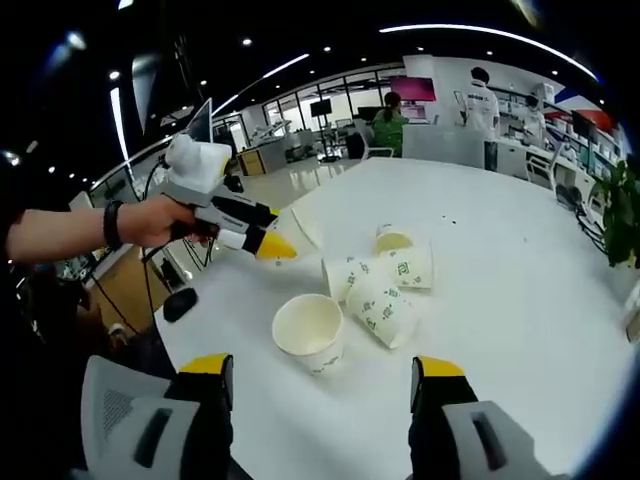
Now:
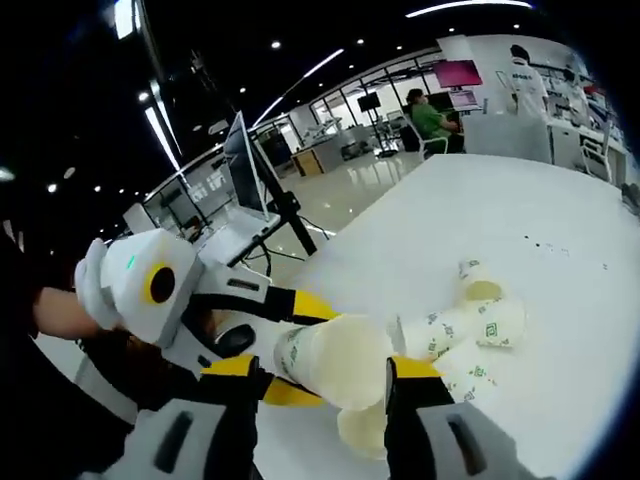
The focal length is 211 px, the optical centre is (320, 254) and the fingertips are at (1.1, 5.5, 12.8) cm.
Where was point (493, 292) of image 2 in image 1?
[403, 243]
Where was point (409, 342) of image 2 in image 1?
[331, 275]
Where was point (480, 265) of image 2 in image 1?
[392, 226]
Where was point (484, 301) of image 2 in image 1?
[396, 249]
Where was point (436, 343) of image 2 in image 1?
[354, 276]
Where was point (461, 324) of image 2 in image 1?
[375, 263]
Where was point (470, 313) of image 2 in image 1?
[383, 257]
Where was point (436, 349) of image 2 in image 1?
[355, 281]
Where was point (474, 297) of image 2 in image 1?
[387, 247]
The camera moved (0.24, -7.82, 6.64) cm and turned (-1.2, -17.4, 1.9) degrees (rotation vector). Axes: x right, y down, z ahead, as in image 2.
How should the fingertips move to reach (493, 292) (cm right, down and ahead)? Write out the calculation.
Same point in image 1: (403, 243)
Lens distortion: too large to triangulate
Depth ≈ 19.6 cm
Right of the camera ≈ 21.8 cm
Down from the camera ≈ 4.7 cm
Offset = (right, down, depth) - fingertips = (21.8, 4.7, 19.6) - (1.1, 5.5, 12.8) = (20.7, -0.8, 6.8) cm
Between the fingers? no
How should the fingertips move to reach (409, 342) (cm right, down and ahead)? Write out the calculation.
Same point in image 1: (331, 275)
Lens distortion: too large to triangulate
Depth ≈ 20.3 cm
Right of the camera ≈ 9.8 cm
Down from the camera ≈ 9.6 cm
Offset = (right, down, depth) - fingertips = (9.8, 9.6, 20.3) - (1.1, 5.5, 12.8) = (8.7, 4.1, 7.5) cm
Between the fingers? no
